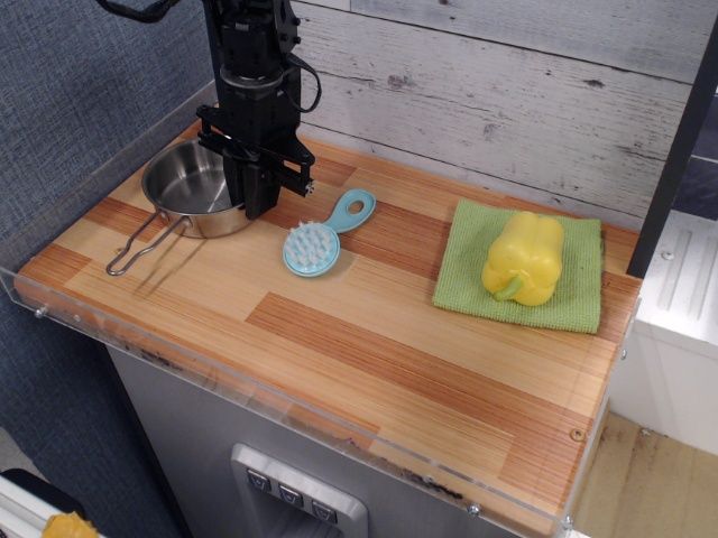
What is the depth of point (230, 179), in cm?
48.6
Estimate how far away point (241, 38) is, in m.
0.412
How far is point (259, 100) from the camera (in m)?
0.434
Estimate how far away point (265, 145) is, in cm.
45.5
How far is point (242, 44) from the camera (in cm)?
41.4
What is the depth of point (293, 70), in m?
0.449
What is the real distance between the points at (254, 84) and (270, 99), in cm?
2.2
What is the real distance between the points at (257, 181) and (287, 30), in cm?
10.3
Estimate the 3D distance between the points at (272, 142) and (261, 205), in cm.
4.9
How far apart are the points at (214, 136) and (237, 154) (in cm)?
2.9
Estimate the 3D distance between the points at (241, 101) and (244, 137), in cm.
2.6
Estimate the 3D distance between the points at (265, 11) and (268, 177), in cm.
10.8
